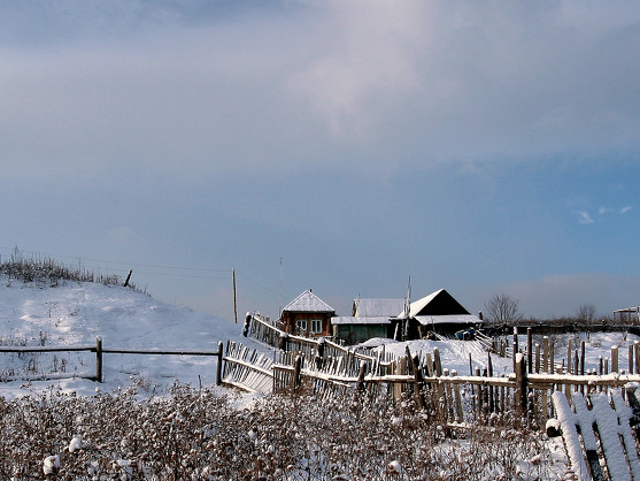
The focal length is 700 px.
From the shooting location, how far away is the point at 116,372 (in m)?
19.6

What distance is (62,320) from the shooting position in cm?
2410

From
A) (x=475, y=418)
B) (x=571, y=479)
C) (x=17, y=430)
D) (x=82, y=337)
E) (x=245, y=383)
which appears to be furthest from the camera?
(x=82, y=337)

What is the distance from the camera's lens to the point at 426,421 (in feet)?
26.4

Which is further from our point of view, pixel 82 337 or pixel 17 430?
pixel 82 337

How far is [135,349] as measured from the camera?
21.6 metres

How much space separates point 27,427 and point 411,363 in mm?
5864

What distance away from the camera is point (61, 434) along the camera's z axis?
17.4 feet

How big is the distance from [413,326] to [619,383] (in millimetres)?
43441

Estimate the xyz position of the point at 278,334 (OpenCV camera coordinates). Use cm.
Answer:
(-134, 296, 2144)

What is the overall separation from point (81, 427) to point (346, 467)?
88.9 inches

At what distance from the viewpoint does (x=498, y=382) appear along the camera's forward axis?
8766 millimetres

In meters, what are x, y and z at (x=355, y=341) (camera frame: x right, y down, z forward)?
(2.45, 7.55, 51.50)

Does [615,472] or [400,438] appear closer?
[615,472]

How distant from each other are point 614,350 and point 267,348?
1496cm

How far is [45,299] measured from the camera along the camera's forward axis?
26.4m

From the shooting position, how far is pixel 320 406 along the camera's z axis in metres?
9.57

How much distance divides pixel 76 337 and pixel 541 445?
65.7 ft

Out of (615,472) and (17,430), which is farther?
(17,430)

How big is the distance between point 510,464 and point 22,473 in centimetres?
364

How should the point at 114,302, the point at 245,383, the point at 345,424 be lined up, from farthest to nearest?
the point at 114,302
the point at 245,383
the point at 345,424

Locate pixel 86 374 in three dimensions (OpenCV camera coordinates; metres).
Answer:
(-6.65, 3.83, 18.87)

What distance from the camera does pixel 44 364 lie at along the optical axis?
1968 cm
